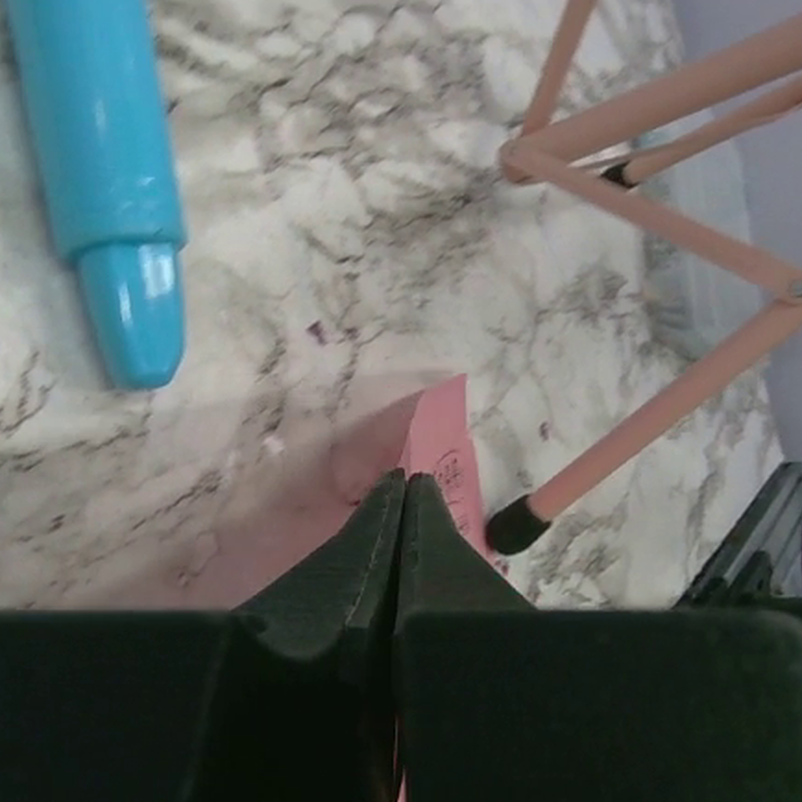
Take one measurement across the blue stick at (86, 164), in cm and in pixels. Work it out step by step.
Actual span ≈ 3.2 cm
Edges: (37, 174), (170, 149)
Apparent span = √((170 − 37)² + (174 − 149)²) = 135 px
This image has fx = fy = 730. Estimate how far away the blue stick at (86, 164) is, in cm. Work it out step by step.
Depth = focal length × actual span / apparent span = 730 × 3.2 / 135 = 17.3 cm
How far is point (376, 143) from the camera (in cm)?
30.3
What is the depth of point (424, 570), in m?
0.092
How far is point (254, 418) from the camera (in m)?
0.228
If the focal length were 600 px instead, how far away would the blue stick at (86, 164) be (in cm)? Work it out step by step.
Depth = focal length × actual span / apparent span = 600 × 3.2 / 135 = 14.2 cm
